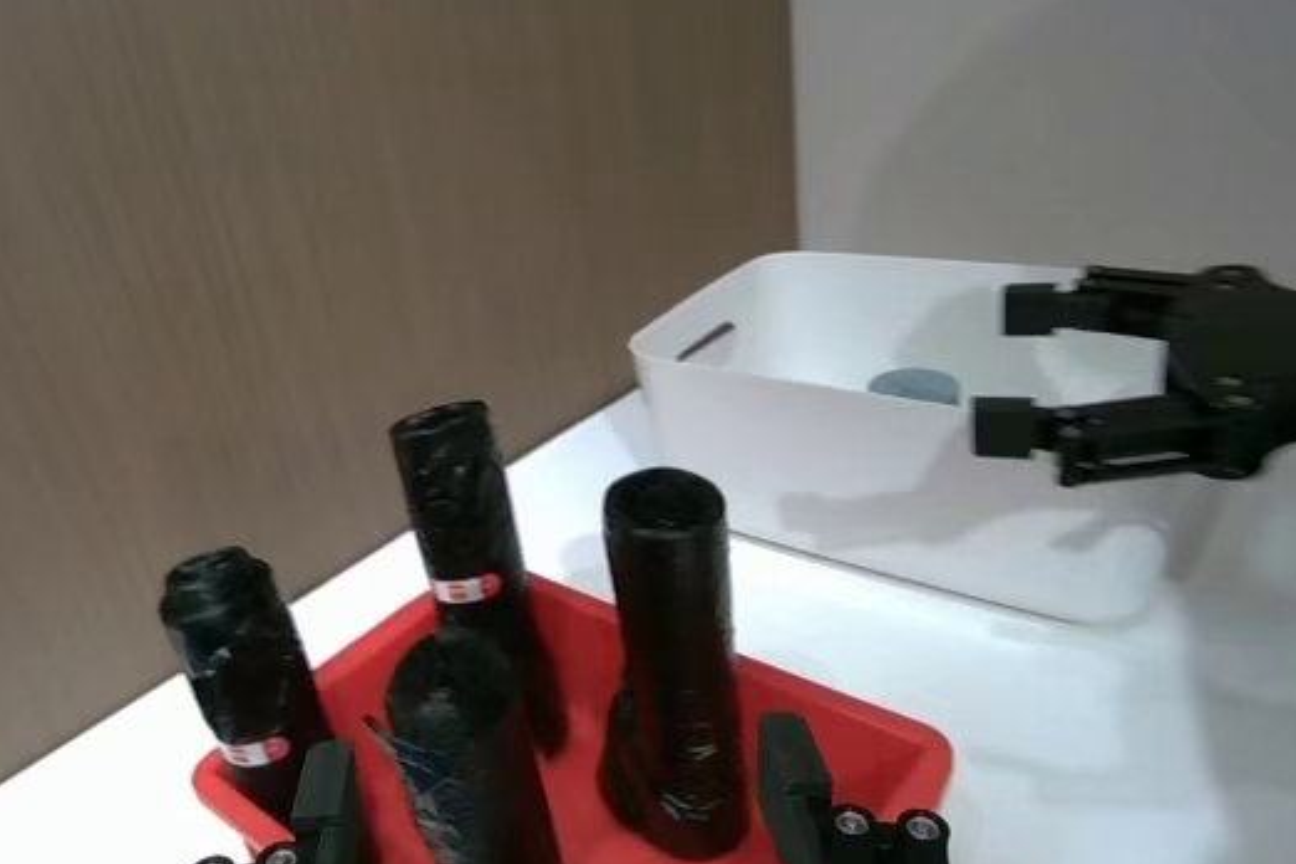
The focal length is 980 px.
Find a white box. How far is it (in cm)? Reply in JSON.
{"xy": [837, 470], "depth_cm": 51.0}
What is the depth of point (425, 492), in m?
0.408
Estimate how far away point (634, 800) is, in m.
0.392
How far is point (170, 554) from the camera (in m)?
0.548
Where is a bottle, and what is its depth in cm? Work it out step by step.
Position in the image: (445, 445)
Endpoints: (436, 595), (525, 571)
Apparent size = √((525 − 436)² + (595 − 571)²) = 92 px
Physical size ≈ 4.1 cm
Distance from the camera = focal length × physical size / apparent size = 980 × 4.1 / 92 = 43.7 cm
